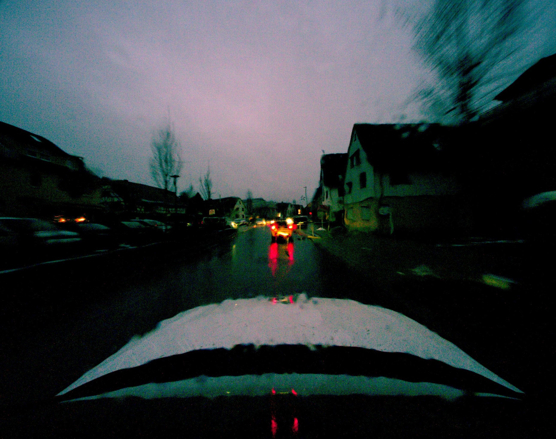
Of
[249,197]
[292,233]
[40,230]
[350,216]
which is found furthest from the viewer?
[249,197]

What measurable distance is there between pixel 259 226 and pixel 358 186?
3666 cm

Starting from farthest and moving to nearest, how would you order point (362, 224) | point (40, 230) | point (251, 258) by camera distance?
1. point (362, 224)
2. point (251, 258)
3. point (40, 230)

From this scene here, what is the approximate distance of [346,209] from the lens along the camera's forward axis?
908 inches

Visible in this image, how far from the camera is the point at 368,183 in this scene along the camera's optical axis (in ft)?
55.5

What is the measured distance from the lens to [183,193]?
80.6ft

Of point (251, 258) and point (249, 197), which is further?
point (249, 197)

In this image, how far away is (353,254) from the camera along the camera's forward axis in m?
8.25

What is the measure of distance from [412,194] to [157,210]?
51.1 m

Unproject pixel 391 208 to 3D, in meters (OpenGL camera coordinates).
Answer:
(8.04, 0.72, -15.31)

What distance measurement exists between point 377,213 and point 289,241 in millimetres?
7147

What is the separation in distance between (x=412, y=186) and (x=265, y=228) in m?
11.5

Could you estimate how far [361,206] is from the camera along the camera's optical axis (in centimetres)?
1849

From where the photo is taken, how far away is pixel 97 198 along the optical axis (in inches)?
1013

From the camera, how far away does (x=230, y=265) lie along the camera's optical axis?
701 cm

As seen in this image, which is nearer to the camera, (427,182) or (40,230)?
(40,230)

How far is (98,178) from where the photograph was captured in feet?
87.7

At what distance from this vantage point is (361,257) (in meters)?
7.71

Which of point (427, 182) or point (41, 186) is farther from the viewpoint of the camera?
point (41, 186)

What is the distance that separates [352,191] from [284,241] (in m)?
10.1

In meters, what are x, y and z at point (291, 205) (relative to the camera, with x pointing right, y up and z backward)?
(2.82, 3.58, -58.46)

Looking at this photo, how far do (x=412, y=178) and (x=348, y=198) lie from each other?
711cm

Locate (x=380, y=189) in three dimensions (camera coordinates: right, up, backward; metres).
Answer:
(7.45, 2.16, -15.75)
